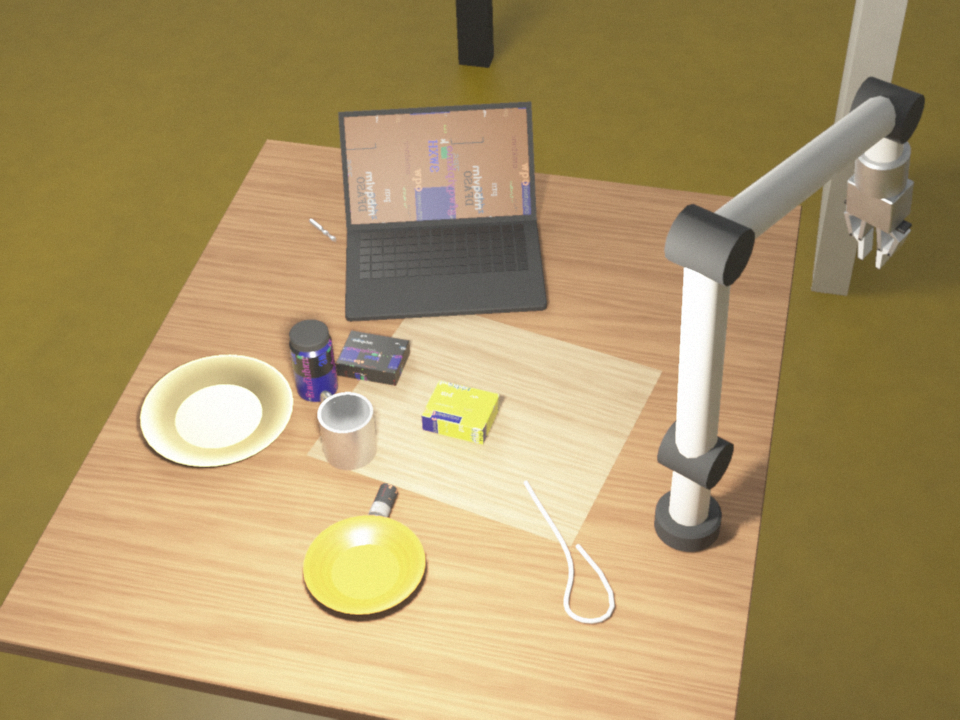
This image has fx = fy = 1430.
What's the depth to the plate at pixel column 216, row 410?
6.7 ft
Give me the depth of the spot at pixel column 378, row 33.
14.6 ft
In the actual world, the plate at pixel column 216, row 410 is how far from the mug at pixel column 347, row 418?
0.7 ft
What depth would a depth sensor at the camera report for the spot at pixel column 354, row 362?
6.8 ft
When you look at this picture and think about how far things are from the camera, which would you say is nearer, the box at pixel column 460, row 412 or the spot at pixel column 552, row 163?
the box at pixel column 460, row 412
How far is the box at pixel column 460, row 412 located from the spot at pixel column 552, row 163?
6.8 ft
